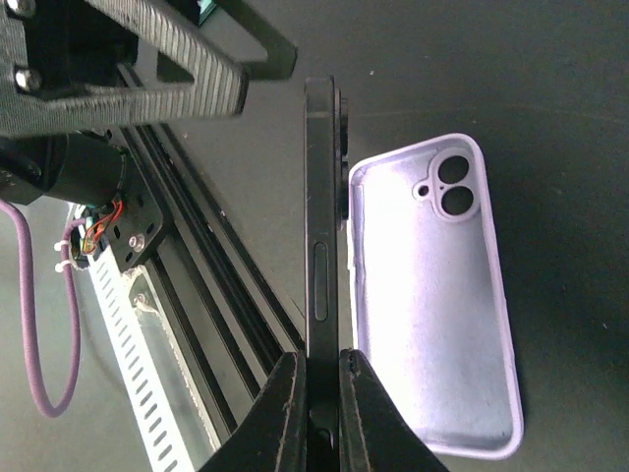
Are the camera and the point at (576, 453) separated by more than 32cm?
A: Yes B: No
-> B
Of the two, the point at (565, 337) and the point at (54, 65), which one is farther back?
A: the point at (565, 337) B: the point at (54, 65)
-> A
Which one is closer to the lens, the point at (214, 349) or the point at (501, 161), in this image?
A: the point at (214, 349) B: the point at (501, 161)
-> B
